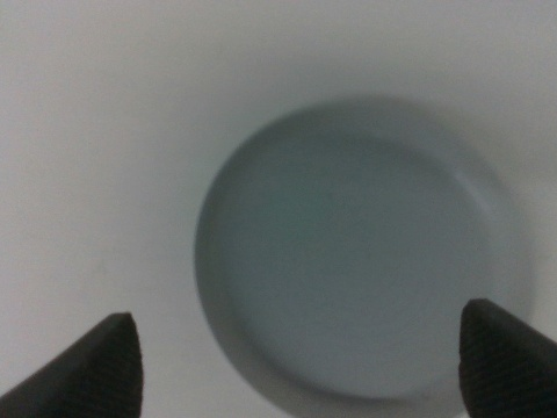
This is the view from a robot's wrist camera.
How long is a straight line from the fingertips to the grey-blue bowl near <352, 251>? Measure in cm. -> 18.2 centimeters
